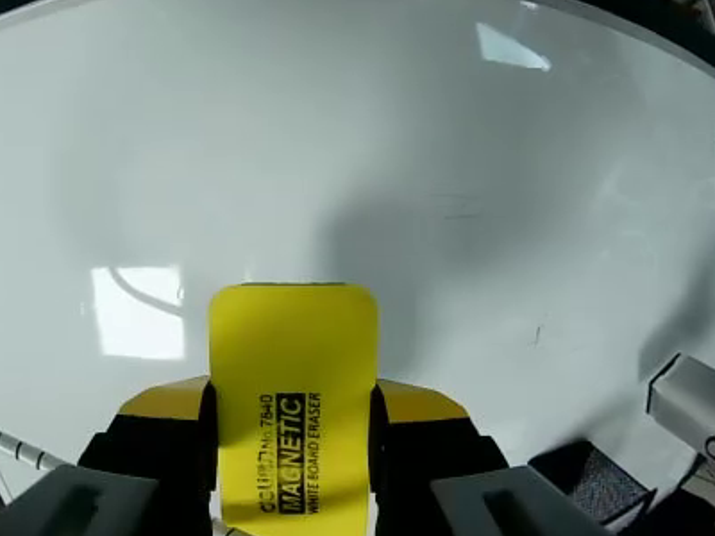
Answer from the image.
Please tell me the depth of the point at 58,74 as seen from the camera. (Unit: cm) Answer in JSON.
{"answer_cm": 15.6}
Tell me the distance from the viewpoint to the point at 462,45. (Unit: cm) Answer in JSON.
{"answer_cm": 19.7}
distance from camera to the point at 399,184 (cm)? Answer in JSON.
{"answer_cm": 20.3}
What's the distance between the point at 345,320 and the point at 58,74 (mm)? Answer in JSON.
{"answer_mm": 231}
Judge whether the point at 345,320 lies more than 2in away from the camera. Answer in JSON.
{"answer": true}
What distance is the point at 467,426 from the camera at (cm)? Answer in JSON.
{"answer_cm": 8.1}
